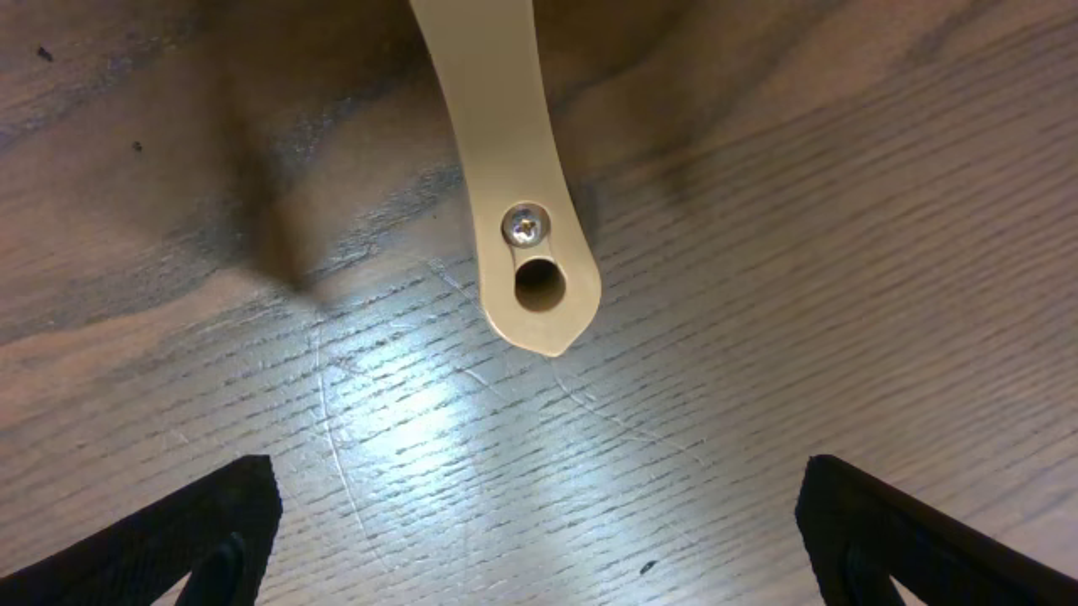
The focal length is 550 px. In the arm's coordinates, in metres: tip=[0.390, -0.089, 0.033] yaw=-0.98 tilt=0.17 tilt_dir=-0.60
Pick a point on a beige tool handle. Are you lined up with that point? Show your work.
Beige tool handle: pixel (541, 287)
Going straight down, the gripper lands at: (506, 378)
Gap right in the image ~ 0.006 m
Gap up in the image ~ 0.029 m
Image right, in the arm's axes = (cos(yaw), sin(yaw)) = (cos(-0.98), sin(-0.98)) = (0.557, -0.830)
Image up, in the arm's axes = (-sin(yaw), cos(yaw)) = (0.830, 0.557)
Move = gap right * image right + gap up * image up = 0.006 * (0.557, -0.830) + 0.029 * (0.830, 0.557) = (0.027, 0.011) m
Goal = tip + move = (0.390, -0.089) + (0.027, 0.011) = (0.417, -0.078) m
Distance to move = sqrt(0.027**2 + 0.011**2) = 0.029 m
Lined up (within 0.02 m)? 0.029 >= 0.02, so no
